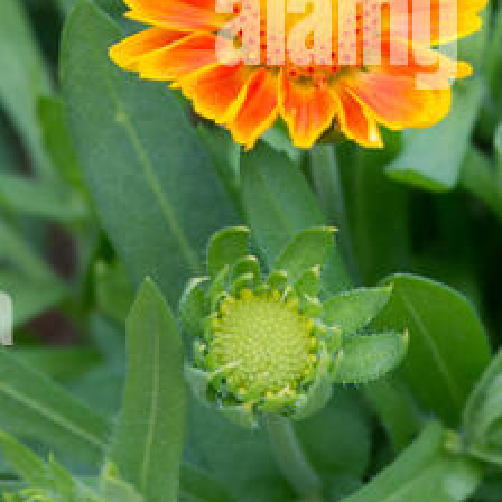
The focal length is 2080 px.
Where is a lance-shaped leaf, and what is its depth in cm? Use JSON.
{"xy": [140, 160], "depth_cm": 42.0}
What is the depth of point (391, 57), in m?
0.375
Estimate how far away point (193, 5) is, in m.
0.375
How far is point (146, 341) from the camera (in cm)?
38.4
